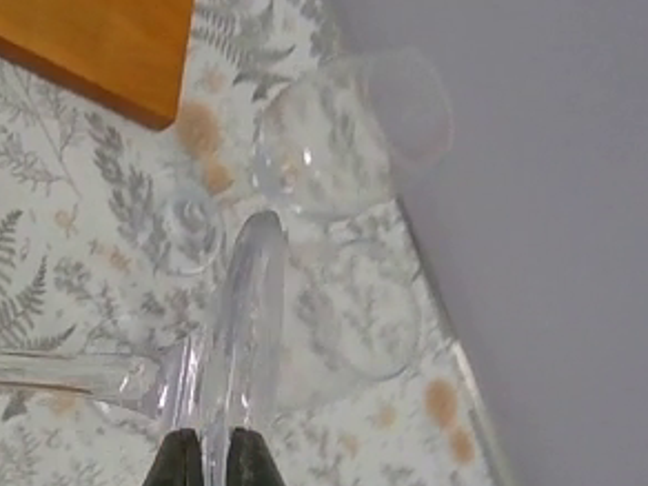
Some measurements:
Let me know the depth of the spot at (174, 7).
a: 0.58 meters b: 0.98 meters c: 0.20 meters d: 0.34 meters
a
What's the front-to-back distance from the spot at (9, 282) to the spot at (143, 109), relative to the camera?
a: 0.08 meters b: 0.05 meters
a
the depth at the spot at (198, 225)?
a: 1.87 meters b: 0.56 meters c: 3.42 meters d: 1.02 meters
b
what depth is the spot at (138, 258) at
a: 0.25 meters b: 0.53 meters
b
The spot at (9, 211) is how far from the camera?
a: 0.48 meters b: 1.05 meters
a
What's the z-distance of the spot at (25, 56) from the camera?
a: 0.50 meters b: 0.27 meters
a
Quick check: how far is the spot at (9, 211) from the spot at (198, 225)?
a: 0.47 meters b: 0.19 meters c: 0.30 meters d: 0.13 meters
d
